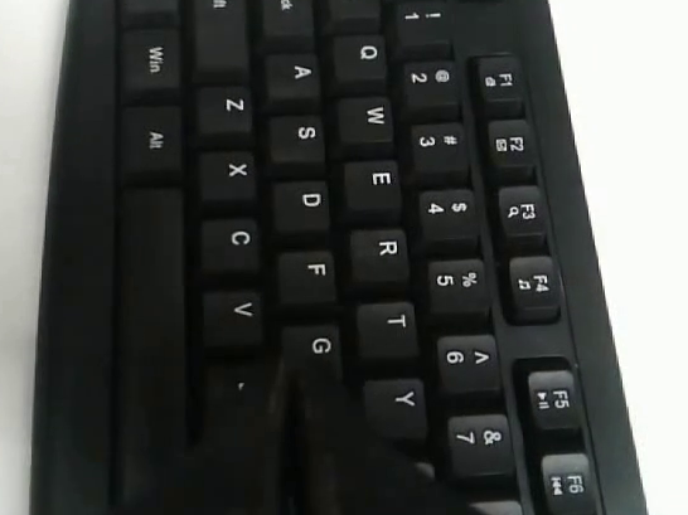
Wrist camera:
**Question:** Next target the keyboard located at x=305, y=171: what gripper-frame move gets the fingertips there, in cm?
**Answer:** Right: 0.5 centimetres, up: 3.9 centimetres, forward: 5.9 centimetres.

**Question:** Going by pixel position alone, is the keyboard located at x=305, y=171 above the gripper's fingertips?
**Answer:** Yes.

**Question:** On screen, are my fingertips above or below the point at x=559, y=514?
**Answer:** Above.

